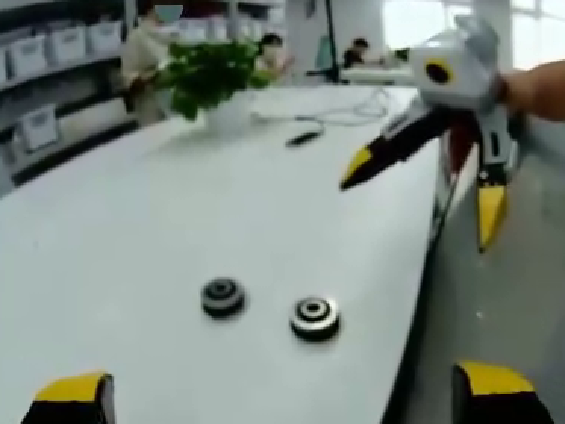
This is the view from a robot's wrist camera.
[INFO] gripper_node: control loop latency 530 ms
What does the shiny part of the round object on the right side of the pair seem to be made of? It seems to be made of metal.
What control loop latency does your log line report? The log line reports a control loop latency of 530 ms.
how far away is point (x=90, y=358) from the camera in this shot 241 mm or so.
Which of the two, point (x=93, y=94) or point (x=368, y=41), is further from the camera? My answer is point (x=368, y=41).
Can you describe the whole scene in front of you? You are looking along a long white table with two small round, wheel-like objects on it and a leafy green plant further back. A hand on the right is holding a grey gripper with yellow-tipped fingers. In the blurry background there are shelves with white bins and a few people.
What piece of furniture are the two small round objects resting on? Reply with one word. Table
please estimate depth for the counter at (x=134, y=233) It's roughly 452 mm from the lens.
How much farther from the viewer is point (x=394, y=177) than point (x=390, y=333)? The gap is 290 mm.
